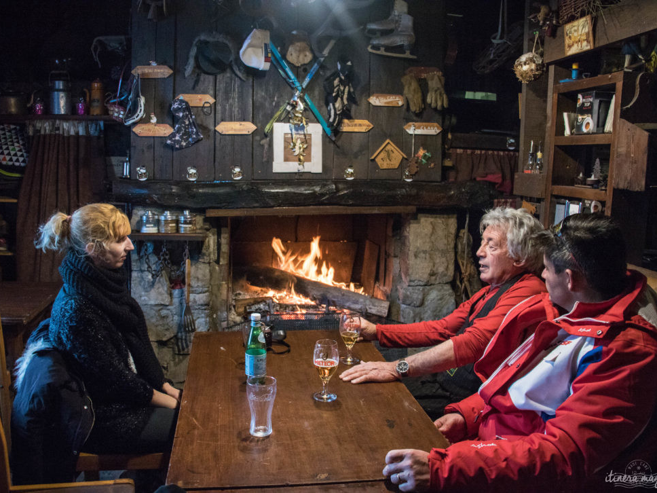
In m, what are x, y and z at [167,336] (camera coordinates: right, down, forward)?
(-1.37, 0.77, 4.80)

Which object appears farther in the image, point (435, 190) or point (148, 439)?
point (435, 190)

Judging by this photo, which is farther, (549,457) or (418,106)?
(418,106)

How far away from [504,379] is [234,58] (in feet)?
11.6

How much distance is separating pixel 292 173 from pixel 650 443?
3626mm

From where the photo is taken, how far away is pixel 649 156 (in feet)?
9.83

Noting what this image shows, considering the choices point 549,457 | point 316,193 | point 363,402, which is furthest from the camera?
point 316,193

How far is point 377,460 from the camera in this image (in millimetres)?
1837

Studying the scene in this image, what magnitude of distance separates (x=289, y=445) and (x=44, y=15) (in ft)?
16.2

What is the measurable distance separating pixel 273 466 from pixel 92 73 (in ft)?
15.3

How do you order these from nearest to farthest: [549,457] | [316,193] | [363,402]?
[549,457]
[363,402]
[316,193]

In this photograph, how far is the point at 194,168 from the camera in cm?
470

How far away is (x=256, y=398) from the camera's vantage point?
194 centimetres

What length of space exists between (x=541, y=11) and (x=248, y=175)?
2541 mm

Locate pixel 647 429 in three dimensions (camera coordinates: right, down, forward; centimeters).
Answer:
(97, 56, 170)

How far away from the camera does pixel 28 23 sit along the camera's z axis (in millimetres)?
5161

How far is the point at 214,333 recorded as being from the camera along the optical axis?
319 centimetres

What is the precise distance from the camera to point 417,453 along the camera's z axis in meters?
1.75

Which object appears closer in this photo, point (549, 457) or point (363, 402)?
point (549, 457)

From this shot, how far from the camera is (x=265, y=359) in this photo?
7.83ft

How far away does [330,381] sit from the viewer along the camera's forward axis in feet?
8.12

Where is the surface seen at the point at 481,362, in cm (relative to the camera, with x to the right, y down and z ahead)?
(67, 51, 246)

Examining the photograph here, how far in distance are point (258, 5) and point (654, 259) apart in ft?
12.3
